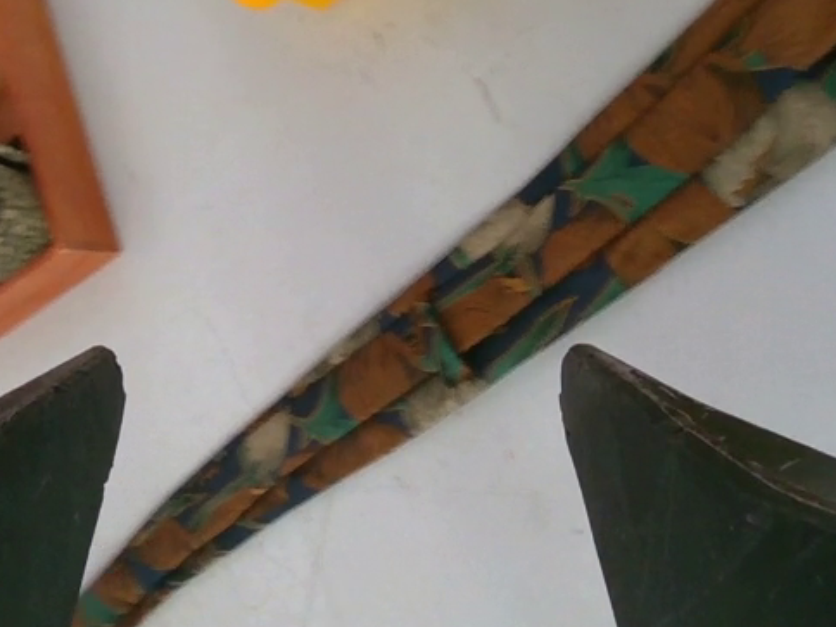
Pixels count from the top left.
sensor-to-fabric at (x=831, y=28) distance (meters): 0.272
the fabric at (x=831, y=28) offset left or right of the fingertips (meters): 0.182 right
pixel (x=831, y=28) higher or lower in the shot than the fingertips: higher
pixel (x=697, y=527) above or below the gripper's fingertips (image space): below
